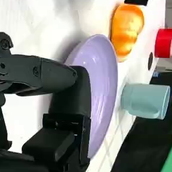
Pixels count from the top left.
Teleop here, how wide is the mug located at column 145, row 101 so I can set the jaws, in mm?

Somewhere near 104 mm.

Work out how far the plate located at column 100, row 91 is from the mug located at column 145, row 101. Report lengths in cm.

It's about 16.6 cm.

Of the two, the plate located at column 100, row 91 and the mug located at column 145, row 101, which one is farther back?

The more distant is the mug.

